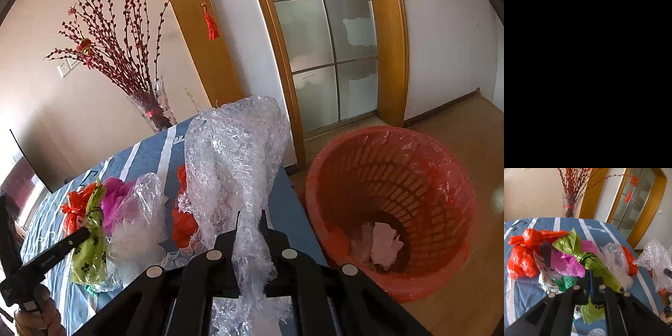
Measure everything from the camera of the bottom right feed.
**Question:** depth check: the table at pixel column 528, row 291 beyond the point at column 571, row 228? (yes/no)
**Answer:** no

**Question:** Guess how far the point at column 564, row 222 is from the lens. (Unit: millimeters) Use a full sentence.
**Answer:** Seen from the camera, the point at column 564, row 222 lies at a depth of 363 mm.

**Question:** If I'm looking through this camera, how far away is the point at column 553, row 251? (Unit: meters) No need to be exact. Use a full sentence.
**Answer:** From the viewpoint of this photo, the point at column 553, row 251 is 0.22 m away.

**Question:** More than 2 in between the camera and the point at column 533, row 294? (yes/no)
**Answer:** yes

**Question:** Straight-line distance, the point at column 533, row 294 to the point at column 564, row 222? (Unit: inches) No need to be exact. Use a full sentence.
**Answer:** The actual distance between the point at column 533, row 294 and the point at column 564, row 222 is close to 13 in.

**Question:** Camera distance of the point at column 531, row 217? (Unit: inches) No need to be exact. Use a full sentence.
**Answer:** The distance from the camera to the point at column 531, row 217 is 25 in.

